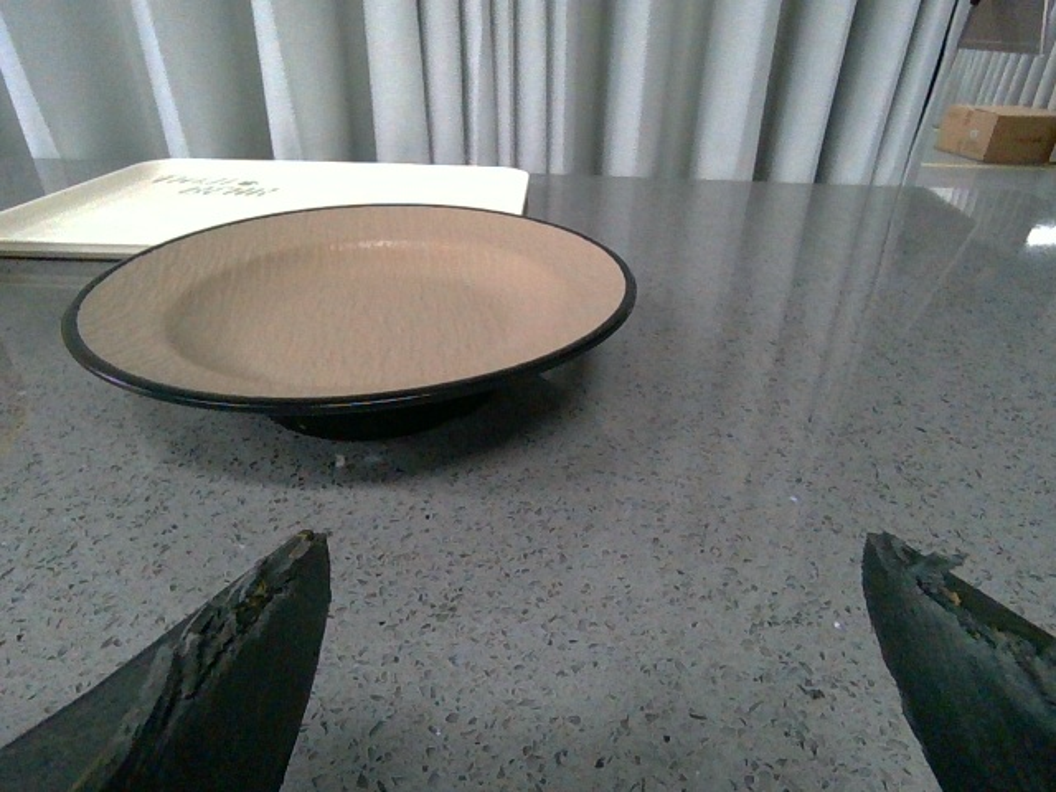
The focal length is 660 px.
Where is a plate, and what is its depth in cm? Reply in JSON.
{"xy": [348, 297], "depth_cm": 32.2}
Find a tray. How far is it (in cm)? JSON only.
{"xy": [246, 197], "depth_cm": 60.4}
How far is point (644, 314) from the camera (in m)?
0.375
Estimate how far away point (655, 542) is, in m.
0.208
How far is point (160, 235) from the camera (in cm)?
49.4
